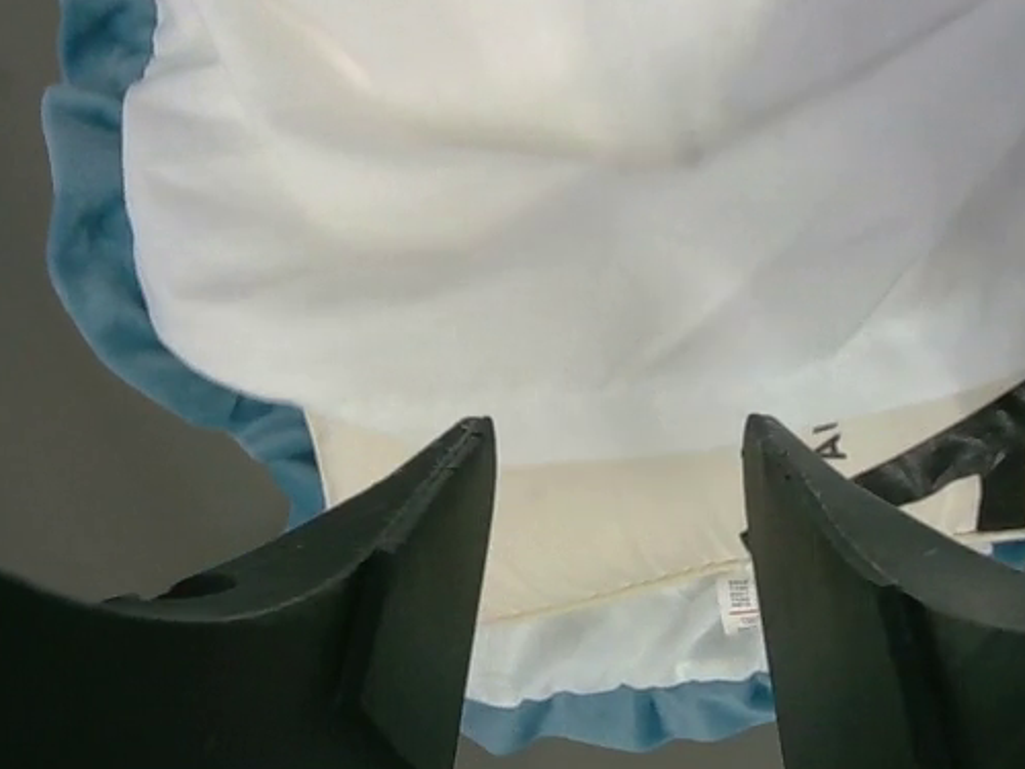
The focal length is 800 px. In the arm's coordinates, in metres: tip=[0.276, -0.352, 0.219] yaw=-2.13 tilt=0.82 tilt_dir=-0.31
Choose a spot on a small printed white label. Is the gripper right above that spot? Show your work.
Small printed white label: pixel (739, 608)
Where the gripper would land: (705, 368)
Offset right in the picture ≈ 0.009 m
Offset up in the picture ≈ -0.085 m
Picture right, in the arm's axes = (cos(yaw), sin(yaw)) = (cos(-2.13), sin(-2.13)) = (-0.531, -0.848)
Picture up, in the arm's axes = (-sin(yaw), cos(yaw)) = (0.848, -0.531)
Move = offset right × picture right + offset up × picture up = 0.009 × (-0.531, -0.848) + (-0.085) × (0.848, -0.531) = (-0.077, 0.038) m
Goal = tip + move = (0.276, -0.352) + (-0.077, 0.038) = (0.199, -0.314) m
Length of the move = √((-0.077)² + 0.038²) = 0.086 m
Lined up (within 0.02 m)? 0.086 ≥ 0.02, so no
